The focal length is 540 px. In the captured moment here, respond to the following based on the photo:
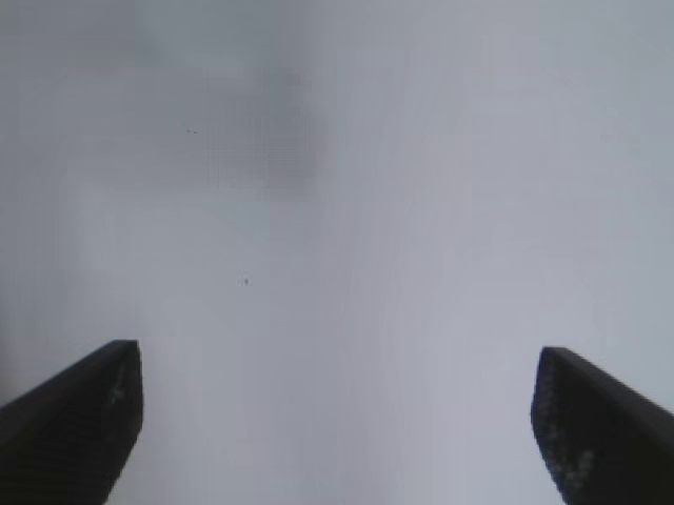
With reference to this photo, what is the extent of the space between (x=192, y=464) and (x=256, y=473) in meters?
0.036

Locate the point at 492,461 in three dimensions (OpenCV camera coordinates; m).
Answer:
(0.085, 0.124, 0.304)

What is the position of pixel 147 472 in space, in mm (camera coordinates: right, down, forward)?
(-108, 131, 306)

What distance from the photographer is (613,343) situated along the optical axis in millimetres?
300

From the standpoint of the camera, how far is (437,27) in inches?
11.60

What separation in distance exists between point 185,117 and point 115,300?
0.109 m

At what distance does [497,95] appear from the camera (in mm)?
296

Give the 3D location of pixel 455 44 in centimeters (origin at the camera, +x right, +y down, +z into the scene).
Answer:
(6.2, -10.6, 29.5)

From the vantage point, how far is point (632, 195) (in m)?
0.296

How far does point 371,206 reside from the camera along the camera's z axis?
0.980 feet

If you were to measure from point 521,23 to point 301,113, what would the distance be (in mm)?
128

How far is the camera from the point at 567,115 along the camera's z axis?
0.295 m

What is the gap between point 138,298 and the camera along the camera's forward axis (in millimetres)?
303

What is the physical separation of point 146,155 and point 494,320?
0.213 metres

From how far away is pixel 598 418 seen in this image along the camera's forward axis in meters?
0.097

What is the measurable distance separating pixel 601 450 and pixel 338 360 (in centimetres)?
21.4

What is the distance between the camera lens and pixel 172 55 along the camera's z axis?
296mm

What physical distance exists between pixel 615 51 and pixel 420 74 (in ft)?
0.344
